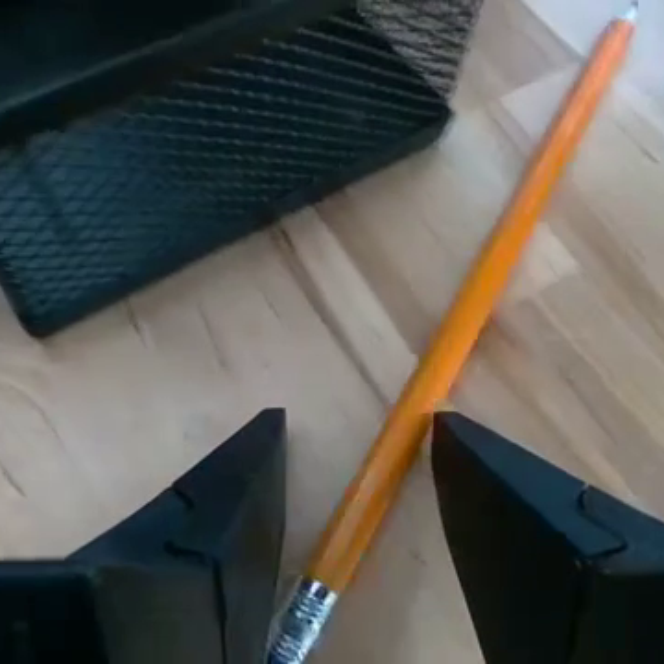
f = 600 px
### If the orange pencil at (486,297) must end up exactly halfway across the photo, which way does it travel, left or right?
left

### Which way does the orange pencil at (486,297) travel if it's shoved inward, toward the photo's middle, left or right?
left

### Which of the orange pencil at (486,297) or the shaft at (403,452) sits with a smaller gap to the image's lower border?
the shaft

